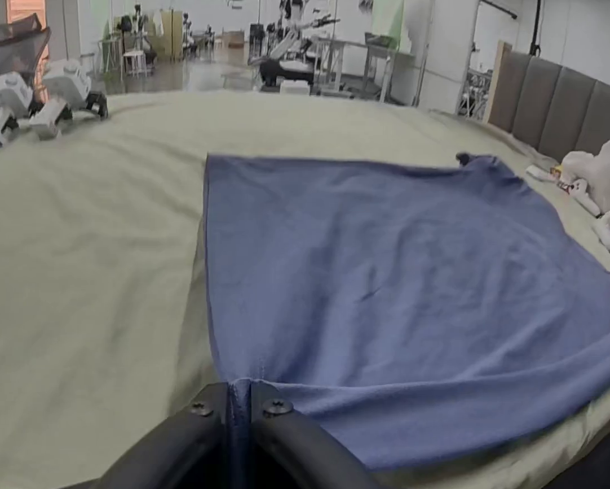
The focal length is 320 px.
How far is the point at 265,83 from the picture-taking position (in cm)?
376.1

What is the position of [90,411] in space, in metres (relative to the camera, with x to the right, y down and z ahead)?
(-0.128, 0.106, 0.149)

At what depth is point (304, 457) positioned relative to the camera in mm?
66

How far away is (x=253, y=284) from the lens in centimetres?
26.4

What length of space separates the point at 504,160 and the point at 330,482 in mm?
948

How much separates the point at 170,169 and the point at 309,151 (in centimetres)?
25.0

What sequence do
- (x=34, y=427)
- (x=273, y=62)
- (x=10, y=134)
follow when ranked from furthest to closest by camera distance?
(x=273, y=62), (x=10, y=134), (x=34, y=427)

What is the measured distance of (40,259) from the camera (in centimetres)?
24.1

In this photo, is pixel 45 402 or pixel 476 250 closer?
pixel 45 402

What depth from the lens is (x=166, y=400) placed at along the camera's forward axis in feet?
0.56

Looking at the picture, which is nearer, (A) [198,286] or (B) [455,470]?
(B) [455,470]

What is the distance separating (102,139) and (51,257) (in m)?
0.39

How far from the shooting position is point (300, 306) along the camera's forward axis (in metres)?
0.25

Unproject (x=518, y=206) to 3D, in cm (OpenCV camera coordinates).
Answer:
(39.6, -6.8, 51.1)

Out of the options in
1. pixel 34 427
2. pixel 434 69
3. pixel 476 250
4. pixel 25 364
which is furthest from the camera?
pixel 434 69

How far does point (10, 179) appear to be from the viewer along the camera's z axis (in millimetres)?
365

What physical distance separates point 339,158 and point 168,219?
0.33 metres

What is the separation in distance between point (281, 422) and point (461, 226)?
1.353ft

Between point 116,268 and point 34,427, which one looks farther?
point 116,268

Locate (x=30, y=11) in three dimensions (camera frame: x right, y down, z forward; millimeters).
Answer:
(-5194, -4903, 3571)

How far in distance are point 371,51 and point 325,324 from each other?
14.822ft

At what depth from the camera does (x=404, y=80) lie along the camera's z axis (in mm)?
3685

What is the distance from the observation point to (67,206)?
0.32 meters
